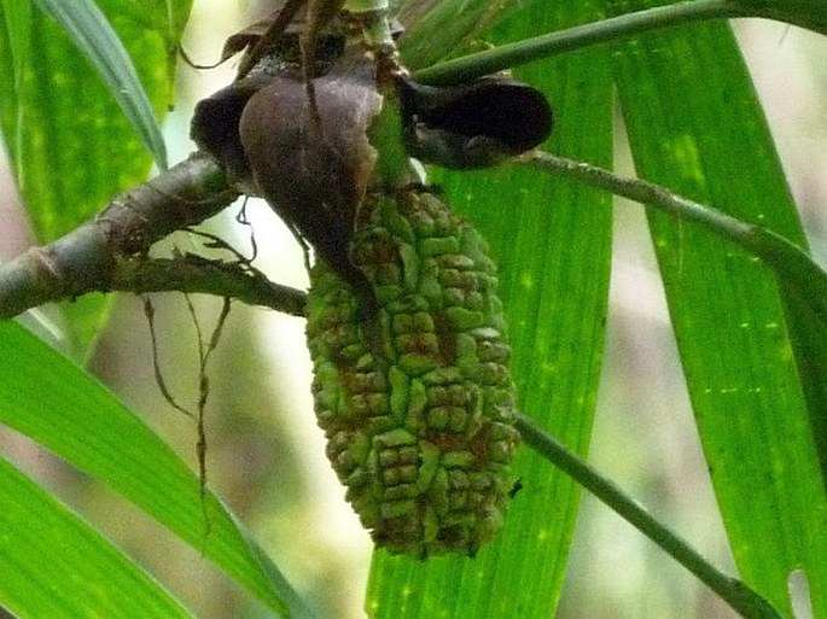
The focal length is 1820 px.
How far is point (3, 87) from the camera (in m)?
0.47
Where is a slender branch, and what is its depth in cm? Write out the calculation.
Pixel: (207, 280)
Endpoints: (115, 268), (303, 295)
Size in the image = sqrt((303 - 115)**2 + (295 - 268)**2) = 190 px
Real size ~ 4.1 cm
Distance from the camera = focal length * real size / size in the image = 1820 * 4.1 / 190 = 39.3 cm
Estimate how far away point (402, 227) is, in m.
0.36
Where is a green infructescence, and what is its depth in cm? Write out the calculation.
Pixel: (415, 378)
Endpoints: (397, 193), (434, 552)
Size in the image = sqrt((434 - 397)**2 + (552 - 193)**2) = 361 px
Real size ~ 7.0 cm
Distance from the camera = focal length * real size / size in the image = 1820 * 7.0 / 361 = 35.3 cm
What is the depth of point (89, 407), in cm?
42.6
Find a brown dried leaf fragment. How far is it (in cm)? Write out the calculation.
Pixel: (314, 153)
Endpoints: (314, 81), (333, 267)
Size in the image = sqrt((333 - 314)**2 + (267 - 81)**2) = 187 px
Real size ~ 3.5 cm
Distance from the camera = focal length * real size / size in the image = 1820 * 3.5 / 187 = 34.1 cm
